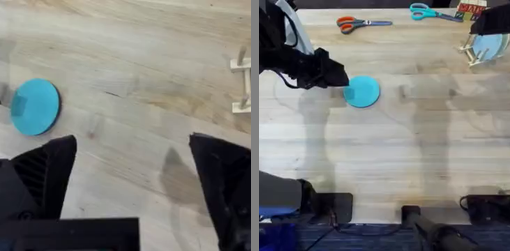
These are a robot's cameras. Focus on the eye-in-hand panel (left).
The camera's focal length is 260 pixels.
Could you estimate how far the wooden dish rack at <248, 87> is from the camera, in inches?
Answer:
Looks like 14.9 in.
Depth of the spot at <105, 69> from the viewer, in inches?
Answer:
It's 18.7 in away.
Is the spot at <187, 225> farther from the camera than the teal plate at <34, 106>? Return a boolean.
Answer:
False
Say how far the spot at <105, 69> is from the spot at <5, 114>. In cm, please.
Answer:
Approximately 23.9 cm.
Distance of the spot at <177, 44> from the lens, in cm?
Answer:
Close to 43.6 cm.
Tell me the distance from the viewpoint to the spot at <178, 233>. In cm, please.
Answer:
39.2 cm or so.
